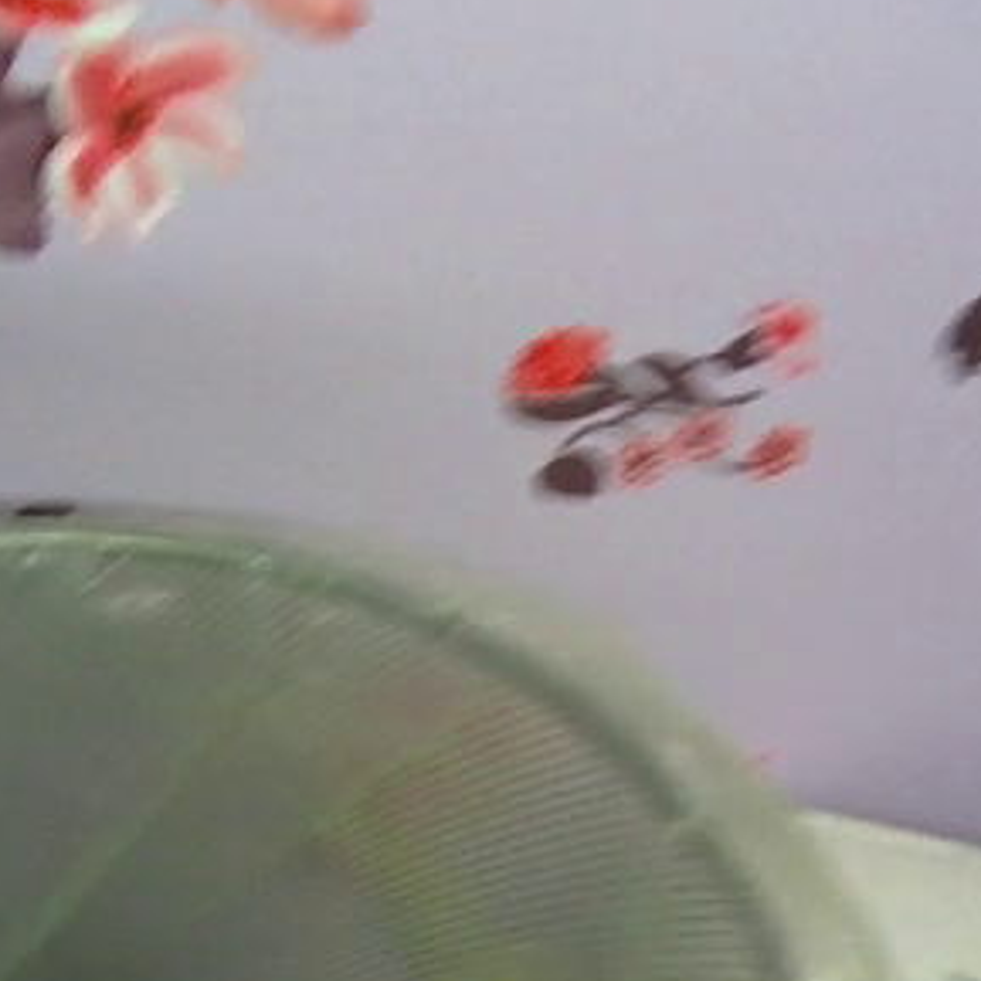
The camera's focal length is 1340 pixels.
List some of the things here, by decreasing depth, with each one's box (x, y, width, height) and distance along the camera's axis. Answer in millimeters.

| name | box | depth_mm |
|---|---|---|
| red object | [743, 424, 68, 58] | 476 |
| red object | [669, 407, 68, 55] | 461 |
| red object | [614, 434, 58, 55] | 460 |
| red object | [750, 299, 68, 78] | 443 |
| red object | [502, 326, 109, 71] | 422 |
| red object | [51, 31, 197, 207] | 332 |

